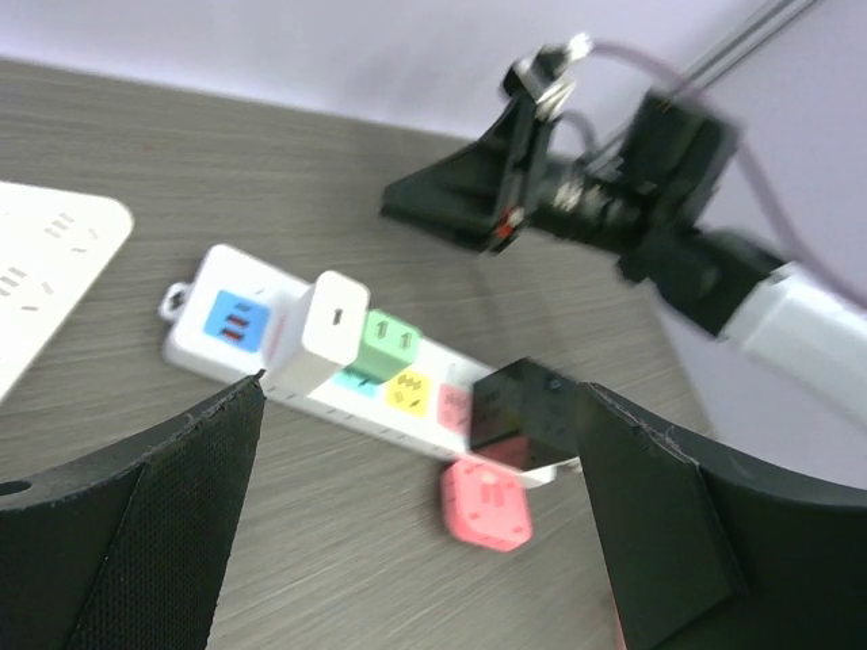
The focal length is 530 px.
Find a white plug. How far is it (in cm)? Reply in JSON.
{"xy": [320, 337], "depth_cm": 29.0}
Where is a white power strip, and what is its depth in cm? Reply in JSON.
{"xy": [61, 237], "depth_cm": 28.0}
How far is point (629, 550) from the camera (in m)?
0.11
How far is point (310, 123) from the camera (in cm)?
47.5
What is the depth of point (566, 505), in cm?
46.1
